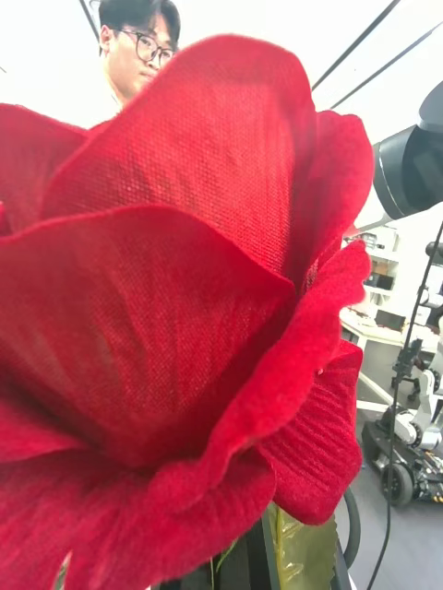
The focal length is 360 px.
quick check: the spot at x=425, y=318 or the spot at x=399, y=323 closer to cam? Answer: spot at x=425, y=318
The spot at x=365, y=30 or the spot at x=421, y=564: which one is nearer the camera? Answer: spot at x=421, y=564
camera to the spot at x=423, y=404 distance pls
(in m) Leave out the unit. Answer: 2.17
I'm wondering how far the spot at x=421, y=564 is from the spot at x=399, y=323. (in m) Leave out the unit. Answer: 1.65
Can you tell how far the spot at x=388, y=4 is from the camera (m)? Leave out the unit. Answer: 2.31
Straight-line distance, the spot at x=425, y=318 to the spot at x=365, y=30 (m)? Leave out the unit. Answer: 2.11
